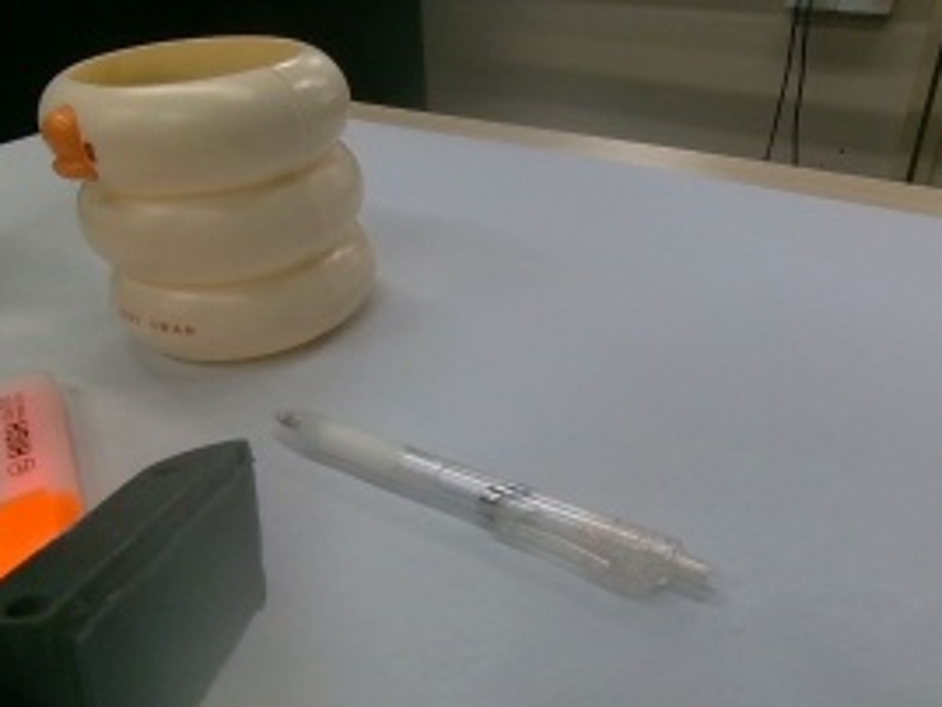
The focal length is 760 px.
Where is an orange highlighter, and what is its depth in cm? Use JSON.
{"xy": [26, 467], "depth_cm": 21.9}
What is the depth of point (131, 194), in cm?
24.2
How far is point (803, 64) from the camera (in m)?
1.346
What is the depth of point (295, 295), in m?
0.274
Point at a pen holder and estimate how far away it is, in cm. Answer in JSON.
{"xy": [194, 127], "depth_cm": 23.0}
